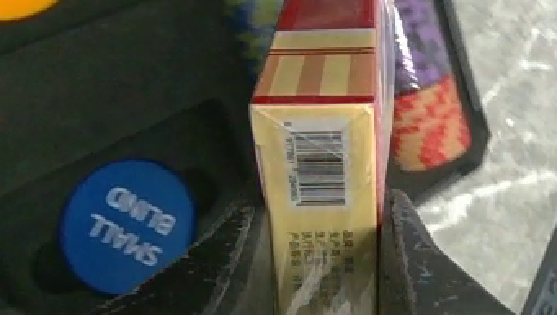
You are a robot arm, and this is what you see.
<question>Not the pixel distance, the real one: how far is the spot at pixel (531, 252) from the spot at pixel (499, 90)?</question>
<answer>107 millimetres</answer>
<question>When you look at this photo, can you tell me which of the two, the spot at pixel (531, 252) or the spot at pixel (195, 307), is positioned farther away from the camera that took it?</question>
<answer>the spot at pixel (531, 252)</answer>
<question>Which is the more faraway one, the spot at pixel (518, 188) or the spot at pixel (224, 46)?</question>
<answer>the spot at pixel (518, 188)</answer>
<question>For the spot at pixel (432, 212) and the spot at pixel (453, 178), how much farther from the camera is the first?</question>
<answer>66 millimetres</answer>
<question>I want to know how far the spot at pixel (195, 307) is from the spot at pixel (432, 212).</question>
<answer>315 millimetres</answer>
<question>How far away does the spot at pixel (499, 90) sit from the point where this was shot?</question>
<answer>401 millimetres</answer>
<question>how far away is the spot at pixel (224, 46) from the spot at pixel (453, 178)</question>
<answer>128 millimetres</answer>
